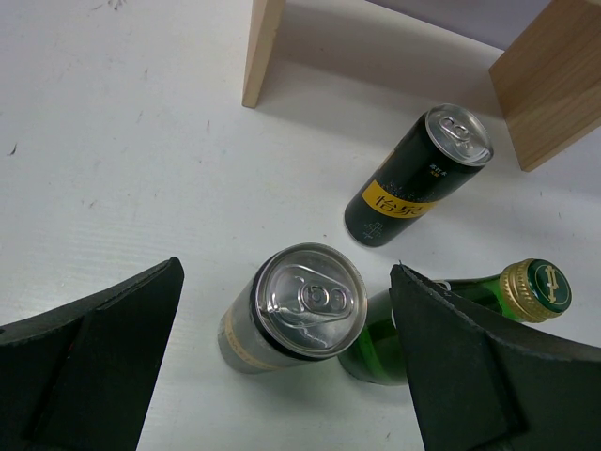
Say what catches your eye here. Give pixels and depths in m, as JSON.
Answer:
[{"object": "silver can", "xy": [296, 305], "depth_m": 0.167}, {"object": "dark can", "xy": [418, 178], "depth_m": 0.268}]

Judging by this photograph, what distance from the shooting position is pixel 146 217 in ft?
1.03

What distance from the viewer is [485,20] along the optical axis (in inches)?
23.15

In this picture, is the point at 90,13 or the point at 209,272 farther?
the point at 90,13

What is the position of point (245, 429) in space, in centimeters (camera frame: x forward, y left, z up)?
(26.8, 3.9, -14.8)

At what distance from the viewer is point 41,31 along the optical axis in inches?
14.21

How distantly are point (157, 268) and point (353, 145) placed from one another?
1.079ft

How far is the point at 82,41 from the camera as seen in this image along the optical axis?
0.37 meters

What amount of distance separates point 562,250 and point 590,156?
0.22 meters

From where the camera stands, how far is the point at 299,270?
0.17 metres

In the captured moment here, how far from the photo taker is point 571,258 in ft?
1.49

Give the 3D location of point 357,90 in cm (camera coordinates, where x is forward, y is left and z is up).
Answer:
(46.4, -7.4, 17.4)

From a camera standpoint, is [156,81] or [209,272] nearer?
[209,272]

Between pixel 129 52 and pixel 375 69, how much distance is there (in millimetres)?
304

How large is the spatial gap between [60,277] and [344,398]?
0.24 meters

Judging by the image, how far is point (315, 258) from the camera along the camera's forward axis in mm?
179

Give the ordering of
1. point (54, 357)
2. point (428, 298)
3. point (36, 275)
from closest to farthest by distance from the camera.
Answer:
1. point (54, 357)
2. point (428, 298)
3. point (36, 275)

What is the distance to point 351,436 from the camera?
28.8 cm
